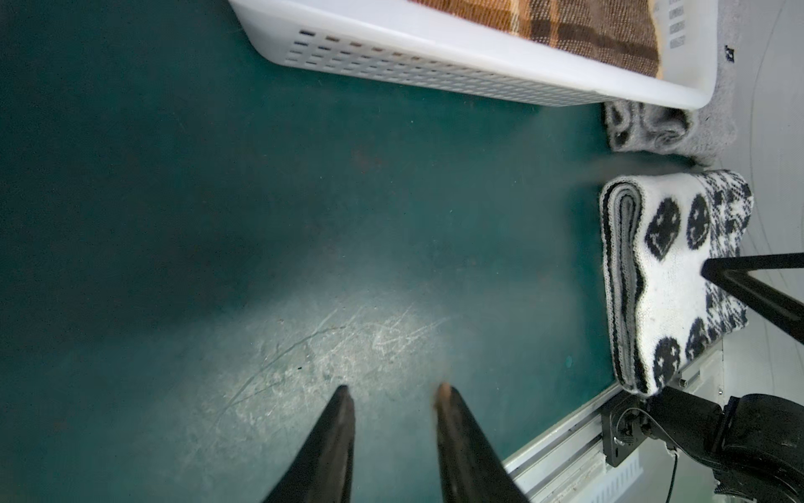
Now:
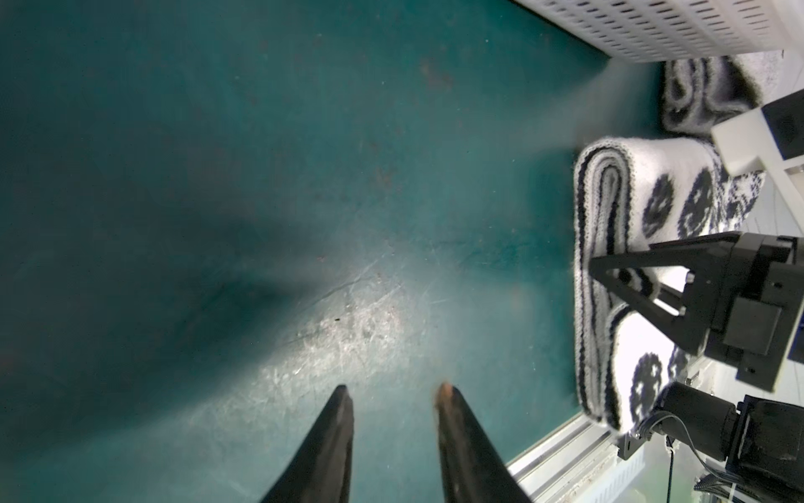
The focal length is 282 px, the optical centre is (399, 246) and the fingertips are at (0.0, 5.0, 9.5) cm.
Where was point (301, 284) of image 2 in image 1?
[266, 343]
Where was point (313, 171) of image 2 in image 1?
[269, 256]
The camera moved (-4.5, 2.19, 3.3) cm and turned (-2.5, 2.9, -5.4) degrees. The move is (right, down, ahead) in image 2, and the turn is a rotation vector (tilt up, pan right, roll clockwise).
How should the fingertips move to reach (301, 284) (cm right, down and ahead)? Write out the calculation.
Match in image 1: (266, 343)
Lens distortion: small
Corrected for the turn = (266, 343) rotated by (2.5, -2.9, 5.4) degrees = (242, 318)
Disparity in x = 242 - 301 = -59 px
Pixels from centre = 242 - 399 = -157 px
Depth = (focal length × move right - pixels from centre × move ahead) / disparity = (282 × (-4.5) - (-157) × 3.3) / (-59) = (-1269 - (-518.1)) / (-59) = -750.9 / (-59) = 12.7 cm
Right of the camera = (x - centre x) × depth / focal length = (301 - 399) × 12.7 / 282 = -4.4 cm
Down from the camera = (y - centre y) × depth / focal length = (284 - 246) × 12.7 / 282 = 1.7 cm
From the fingertips = (right, down, depth) - fingertips = (-4.4, 1.7, 12.7) - (0.0, 5.0, 9.5) = (-4.4, -3.3, 3.2) cm
Would the fingertips close on that exact spot? no
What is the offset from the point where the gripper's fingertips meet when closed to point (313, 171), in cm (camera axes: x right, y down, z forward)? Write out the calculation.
Match in image 1: (269, 256)
Lens distortion: small
Corrected for the turn = (269, 256) rotated by (2.5, -2.9, 5.4) degrees = (251, 231)
Disparity in x = 251 - 313 = -62 px
Pixels from centre = 251 - 399 = -148 px
Depth = (focal length × move right - pixels from centre × move ahead) / disparity = (282 × (-4.5) - (-148) × 3.3) / (-62) = (-1269 - (-488.4)) / (-62) = -780.6 / (-62) = 12.6 cm
Right of the camera ≈ -3.8 cm
Down from the camera ≈ -3.2 cm
From the fingertips = (right, down, depth) - fingertips = (-3.8, -3.2, 12.6) - (0.0, 5.0, 9.5) = (-3.8, -8.2, 3.1) cm
Would the fingertips close on that exact spot? no
